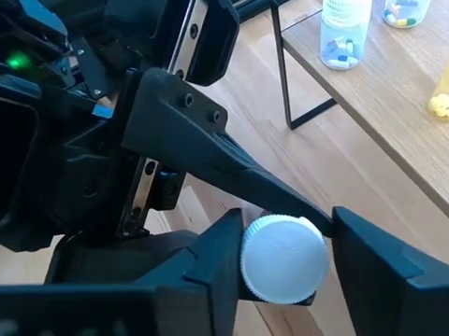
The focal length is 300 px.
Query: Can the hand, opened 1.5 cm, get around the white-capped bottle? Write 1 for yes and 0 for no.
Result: 0
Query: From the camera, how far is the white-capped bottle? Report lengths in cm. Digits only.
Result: 8.8
